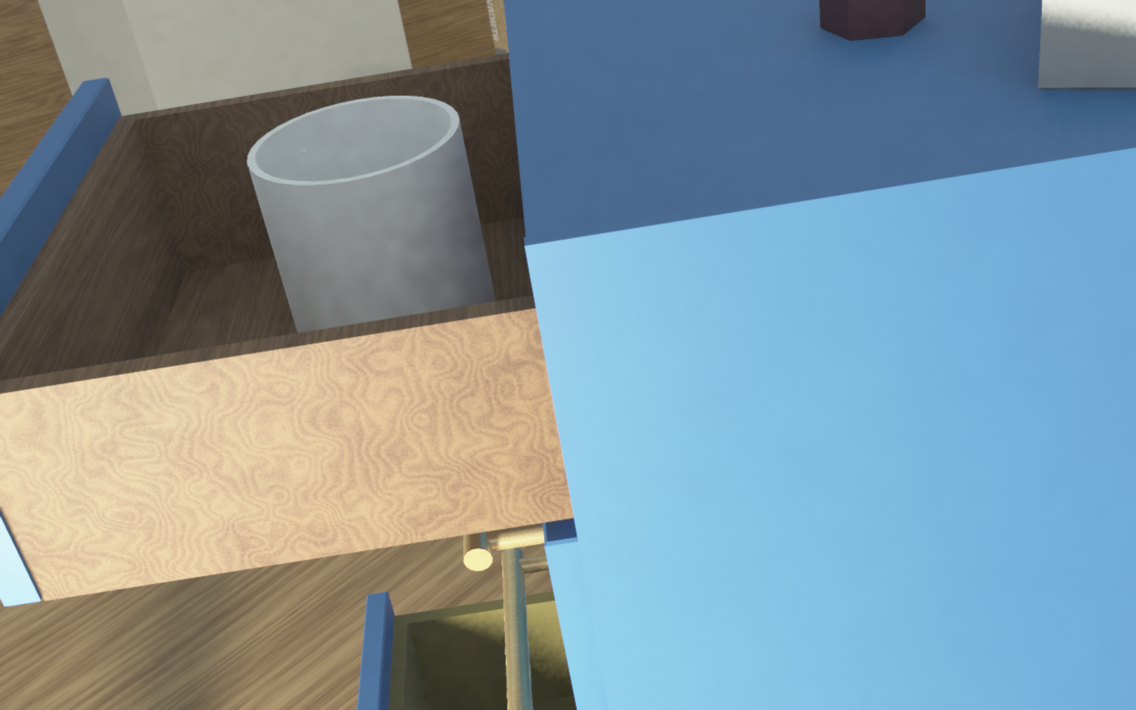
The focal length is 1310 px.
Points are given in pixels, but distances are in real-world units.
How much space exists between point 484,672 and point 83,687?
16.29 inches

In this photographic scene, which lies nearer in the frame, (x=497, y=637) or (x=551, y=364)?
(x=551, y=364)

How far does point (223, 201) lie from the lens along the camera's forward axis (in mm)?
597

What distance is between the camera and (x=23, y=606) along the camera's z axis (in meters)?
1.103

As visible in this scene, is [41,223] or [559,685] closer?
[41,223]

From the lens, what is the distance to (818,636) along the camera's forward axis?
44.7cm

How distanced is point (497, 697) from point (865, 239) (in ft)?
1.597

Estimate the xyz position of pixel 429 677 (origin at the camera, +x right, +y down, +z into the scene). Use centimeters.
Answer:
(-8.0, 18.8, 76.2)

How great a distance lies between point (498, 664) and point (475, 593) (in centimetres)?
27.7

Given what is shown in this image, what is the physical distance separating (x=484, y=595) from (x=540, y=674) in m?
0.270

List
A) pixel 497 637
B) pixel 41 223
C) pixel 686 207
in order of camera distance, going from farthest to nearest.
1. pixel 497 637
2. pixel 41 223
3. pixel 686 207

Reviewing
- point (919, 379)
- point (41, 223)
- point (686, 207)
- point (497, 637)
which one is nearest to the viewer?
point (686, 207)

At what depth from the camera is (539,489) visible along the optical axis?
41.8cm

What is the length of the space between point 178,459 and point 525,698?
9.06 inches

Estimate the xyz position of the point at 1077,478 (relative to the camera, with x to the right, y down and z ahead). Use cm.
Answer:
(16.3, 4.0, 41.8)

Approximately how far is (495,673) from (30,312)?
0.409m

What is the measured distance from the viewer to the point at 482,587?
104.0 centimetres

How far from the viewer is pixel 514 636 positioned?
1.980ft

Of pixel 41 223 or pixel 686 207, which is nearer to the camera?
pixel 686 207

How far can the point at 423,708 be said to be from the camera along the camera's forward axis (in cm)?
74.8

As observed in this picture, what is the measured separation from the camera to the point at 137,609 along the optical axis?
3.538 ft

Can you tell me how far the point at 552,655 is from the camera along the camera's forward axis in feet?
2.493

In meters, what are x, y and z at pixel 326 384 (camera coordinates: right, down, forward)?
(-0.073, 0.009, 0.392)
